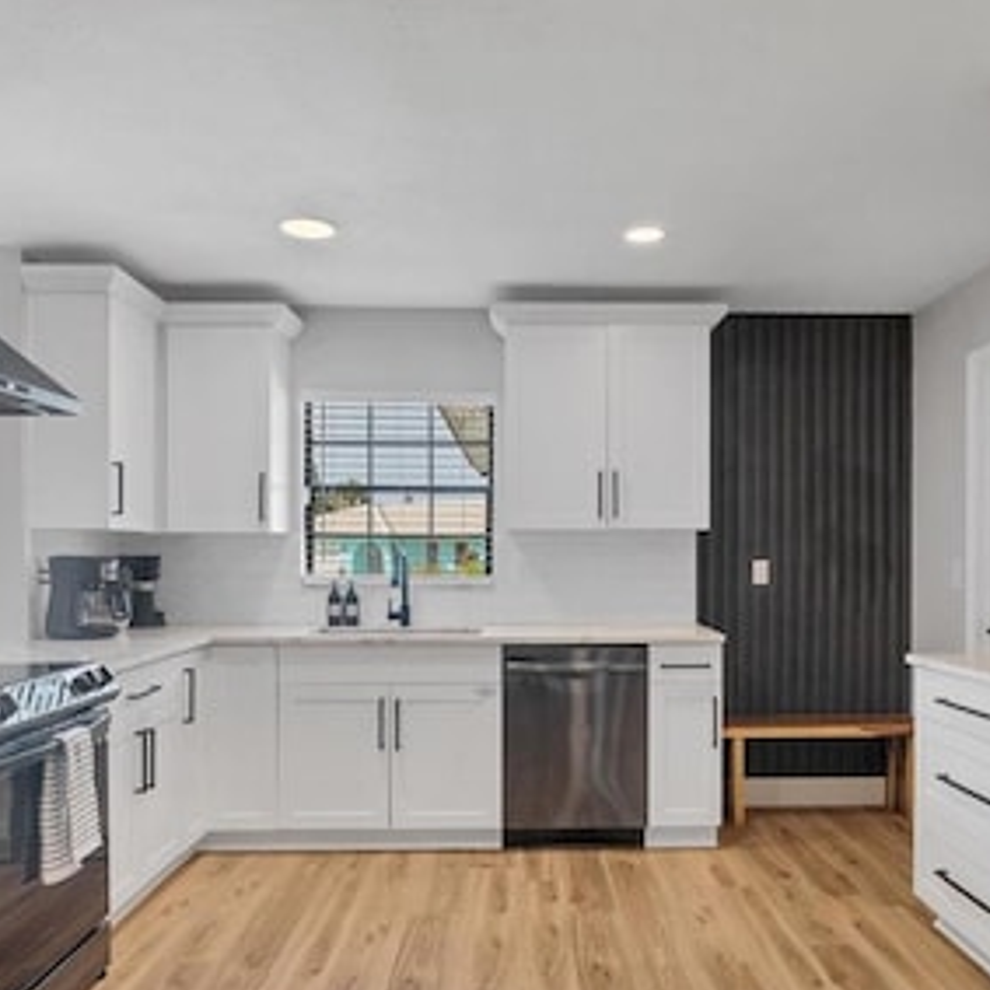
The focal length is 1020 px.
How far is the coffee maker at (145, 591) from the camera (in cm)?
451.2
